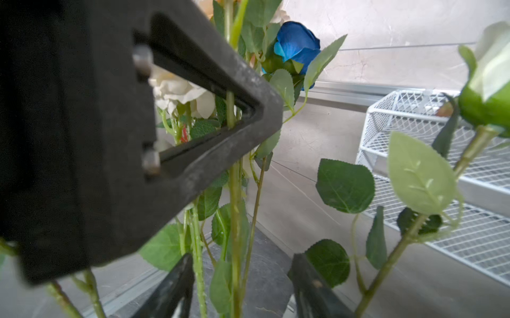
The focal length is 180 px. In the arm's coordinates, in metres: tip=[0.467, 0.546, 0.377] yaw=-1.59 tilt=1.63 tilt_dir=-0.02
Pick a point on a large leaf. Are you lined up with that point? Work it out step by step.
Large leaf: pixel (346, 184)
Spot straight below the gripper: (246, 260)
Offset right in the image ~ 0.075 m
Offset up in the image ~ 0.050 m
Image right, in the arm's axes = (cos(yaw), sin(yaw)) = (cos(-1.59), sin(-1.59)) = (-0.019, -1.000)
Image up, in the arm's axes = (-sin(yaw), cos(yaw)) = (1.000, -0.019)
Move = offset right * image right + offset up * image up = 0.075 * (-0.019, -1.000) + 0.050 * (1.000, -0.019) = (0.049, -0.076) m
Target = tip + move = (0.467, 0.546) + (0.049, -0.076) = (0.516, 0.470) m
Length of the move = sqrt(0.049**2 + (-0.076)**2) = 0.090 m
Lined up (within 0.02 m)? 0.090 >= 0.02, so no
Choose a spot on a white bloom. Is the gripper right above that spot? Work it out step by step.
White bloom: pixel (179, 93)
Spot straight below the gripper: (246, 260)
Offset right in the image ~ -0.046 m
Offset up in the image ~ 0.051 m
Image right, in the arm's axes = (cos(yaw), sin(yaw)) = (cos(-1.59), sin(-1.59)) = (-0.019, -1.000)
Image up, in the arm's axes = (-sin(yaw), cos(yaw)) = (1.000, -0.019)
Move = offset right * image right + offset up * image up = -0.046 * (-0.019, -1.000) + 0.051 * (1.000, -0.019) = (0.052, 0.045) m
Target = tip + move = (0.467, 0.546) + (0.052, 0.045) = (0.519, 0.591) m
Length of the move = sqrt(0.052**2 + 0.045**2) = 0.069 m
Lined up (within 0.02 m)? 0.069 >= 0.02, so no
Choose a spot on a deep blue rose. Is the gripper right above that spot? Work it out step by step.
Deep blue rose: pixel (296, 45)
Spot straight below the gripper: (246, 260)
Offset right in the image ~ 0.041 m
Offset up in the image ~ 0.123 m
Image right, in the arm's axes = (cos(yaw), sin(yaw)) = (cos(-1.59), sin(-1.59)) = (-0.019, -1.000)
Image up, in the arm's axes = (-sin(yaw), cos(yaw)) = (1.000, -0.019)
Move = offset right * image right + offset up * image up = 0.041 * (-0.019, -1.000) + 0.123 * (1.000, -0.019) = (0.122, -0.043) m
Target = tip + move = (0.467, 0.546) + (0.122, -0.043) = (0.589, 0.503) m
Length of the move = sqrt(0.122**2 + (-0.043)**2) = 0.129 m
Lined up (within 0.02 m)? 0.129 >= 0.02, so no
